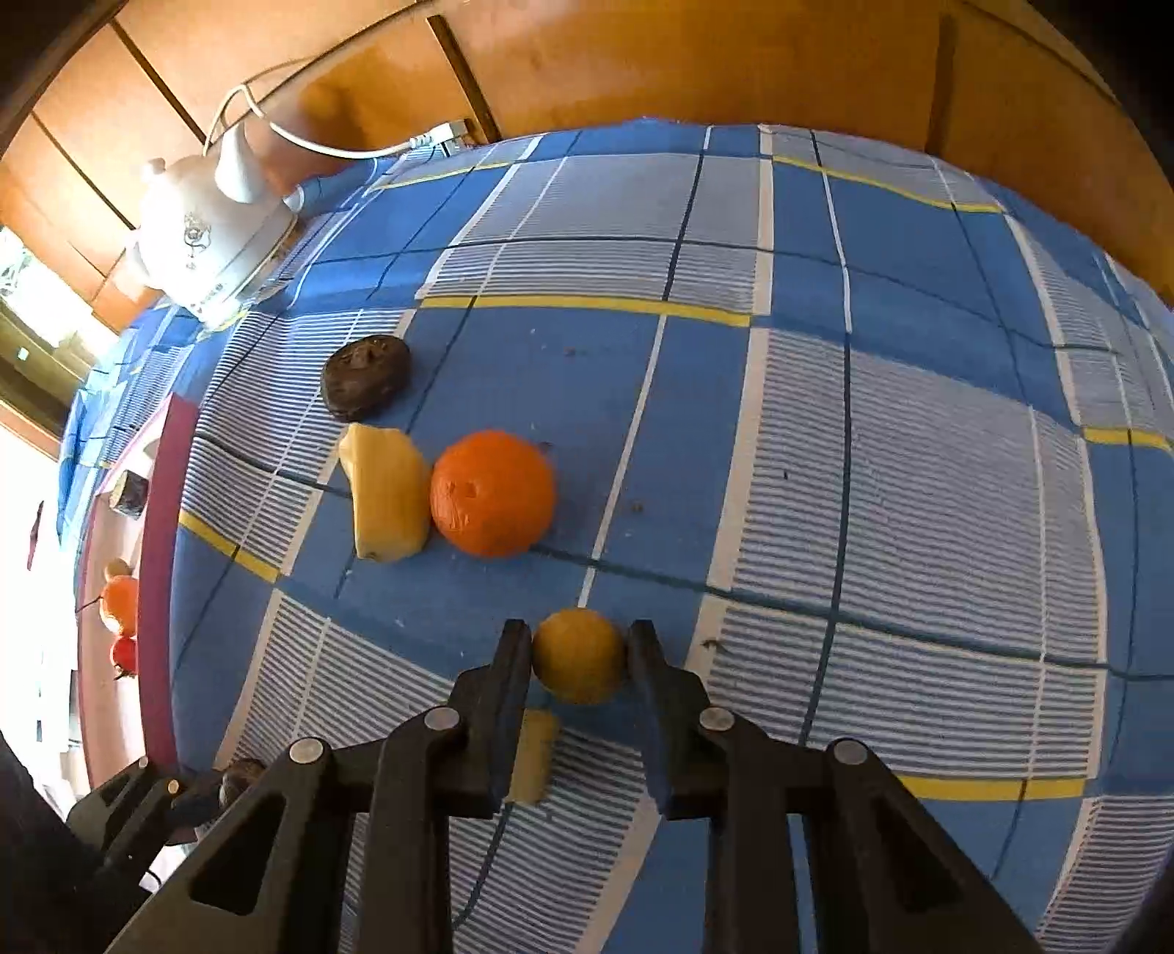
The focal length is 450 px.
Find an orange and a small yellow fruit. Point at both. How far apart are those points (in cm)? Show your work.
Orange: at (491, 494), depth ≈ 12.6 cm
Small yellow fruit: at (389, 475), depth ≈ 14.3 cm
Offset in the image plane ≈ 4.0 cm
Depth offset = 14.3 - 12.6 = 1.7 cm
Straight-line distance = sqrt(offset in the image plane^2 + depth offset^2) = sqrt(4.0^2 + 1.7^2) = 4.3 cm
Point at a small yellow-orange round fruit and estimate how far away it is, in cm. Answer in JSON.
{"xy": [577, 643], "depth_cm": 11.0}
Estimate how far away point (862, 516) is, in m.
0.126
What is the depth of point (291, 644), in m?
0.157
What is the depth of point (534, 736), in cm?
11.8
